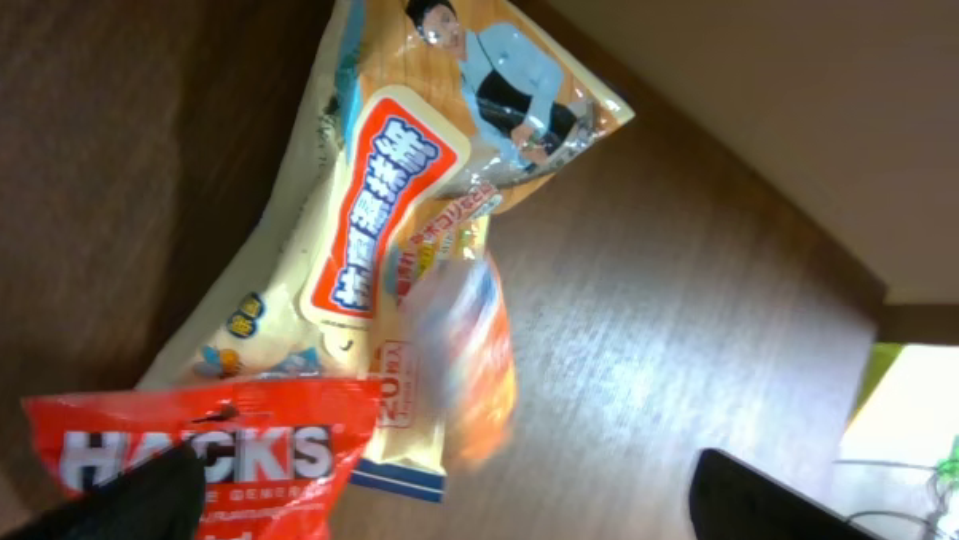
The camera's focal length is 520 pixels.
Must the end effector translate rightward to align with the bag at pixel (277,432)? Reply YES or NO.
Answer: NO
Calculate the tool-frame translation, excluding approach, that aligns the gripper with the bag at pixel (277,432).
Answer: 61mm left / 56mm down
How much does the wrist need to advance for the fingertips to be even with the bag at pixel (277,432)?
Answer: 76mm
